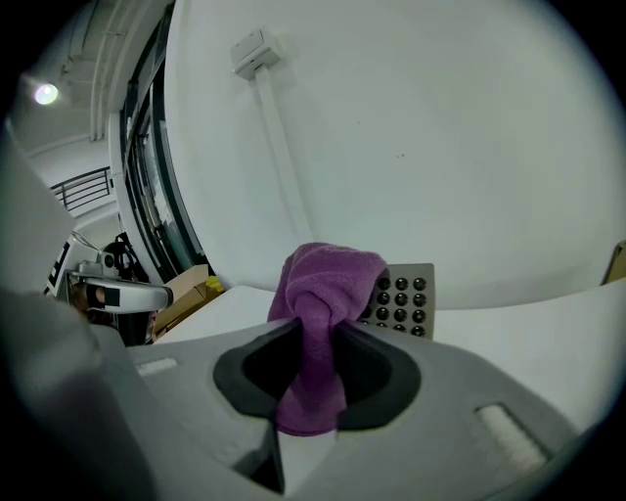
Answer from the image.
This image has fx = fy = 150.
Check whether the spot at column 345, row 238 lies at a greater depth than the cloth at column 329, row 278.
Yep.

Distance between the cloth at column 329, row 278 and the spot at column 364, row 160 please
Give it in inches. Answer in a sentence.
The Euclidean distance from the cloth at column 329, row 278 to the spot at column 364, row 160 measures 7.2 in.

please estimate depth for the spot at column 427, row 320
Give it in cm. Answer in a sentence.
Measured from the camera, the spot at column 427, row 320 is 8.5 cm away.

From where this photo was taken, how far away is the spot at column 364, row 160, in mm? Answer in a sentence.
The distance from the camera to the spot at column 364, row 160 is 190 mm.

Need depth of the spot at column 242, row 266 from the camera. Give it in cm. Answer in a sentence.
In camera coordinates, the spot at column 242, row 266 has a depth of 39.1 cm.

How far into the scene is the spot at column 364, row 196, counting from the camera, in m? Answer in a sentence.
The spot at column 364, row 196 is at a depth of 0.211 m.

